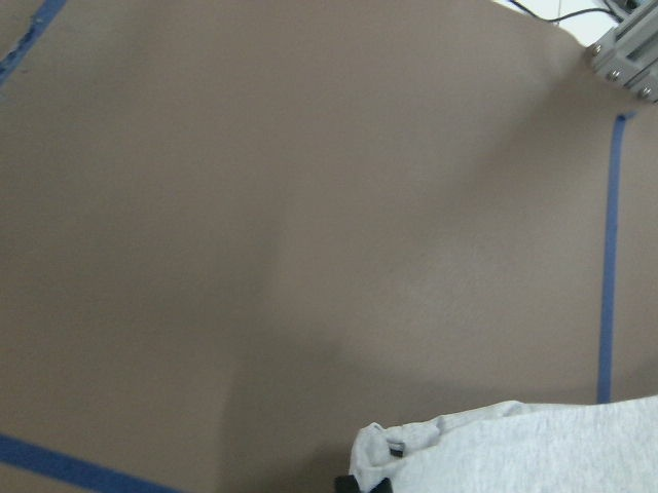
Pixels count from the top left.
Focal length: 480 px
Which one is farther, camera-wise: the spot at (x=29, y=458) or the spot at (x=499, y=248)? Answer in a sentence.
Of the spot at (x=29, y=458) and the spot at (x=499, y=248), the more remote from the camera is the spot at (x=499, y=248).

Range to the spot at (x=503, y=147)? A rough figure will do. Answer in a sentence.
The camera depth at the spot at (x=503, y=147) is 0.35 metres.

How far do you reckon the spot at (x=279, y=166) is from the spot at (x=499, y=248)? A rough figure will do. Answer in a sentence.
Measured in 3D, the distance from the spot at (x=279, y=166) to the spot at (x=499, y=248) is 0.15 metres.

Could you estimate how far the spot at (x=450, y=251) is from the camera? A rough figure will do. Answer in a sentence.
The depth of the spot at (x=450, y=251) is 0.30 metres.

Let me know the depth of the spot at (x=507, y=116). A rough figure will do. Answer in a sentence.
Relative to the camera, the spot at (x=507, y=116) sits at a depth of 0.36 metres.

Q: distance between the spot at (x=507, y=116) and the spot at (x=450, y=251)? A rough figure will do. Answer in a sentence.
A straight line from the spot at (x=507, y=116) to the spot at (x=450, y=251) would be 0.13 metres long.

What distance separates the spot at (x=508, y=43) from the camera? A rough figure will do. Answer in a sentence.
The distance between the camera and the spot at (x=508, y=43) comes out to 0.39 metres.

